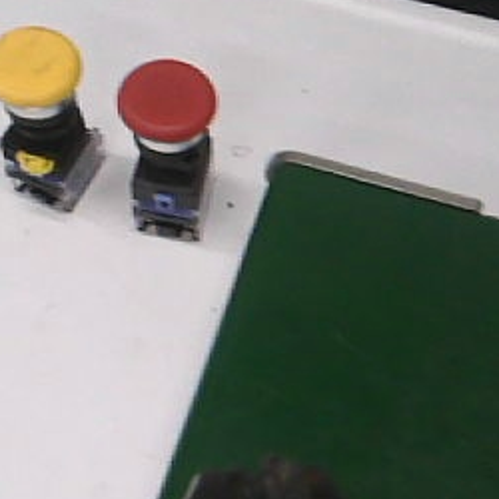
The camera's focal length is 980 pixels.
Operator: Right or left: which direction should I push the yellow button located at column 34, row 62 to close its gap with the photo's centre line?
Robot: Right.
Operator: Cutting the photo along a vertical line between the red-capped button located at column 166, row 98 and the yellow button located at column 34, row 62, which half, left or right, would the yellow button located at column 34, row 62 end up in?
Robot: Left.
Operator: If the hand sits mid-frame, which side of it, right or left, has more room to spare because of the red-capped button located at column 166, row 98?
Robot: Right.
